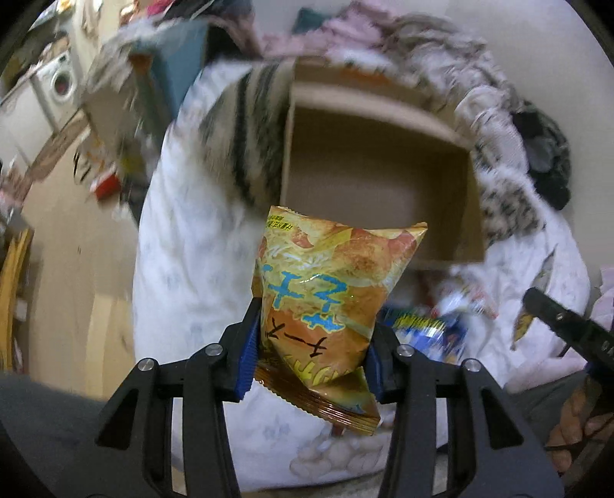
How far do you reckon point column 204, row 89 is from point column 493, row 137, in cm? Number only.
77.7
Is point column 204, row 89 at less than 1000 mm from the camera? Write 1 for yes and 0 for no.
1
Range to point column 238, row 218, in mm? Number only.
332
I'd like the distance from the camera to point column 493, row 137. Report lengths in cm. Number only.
42.0
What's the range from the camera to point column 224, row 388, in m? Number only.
0.061
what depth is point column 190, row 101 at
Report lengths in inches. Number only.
18.2
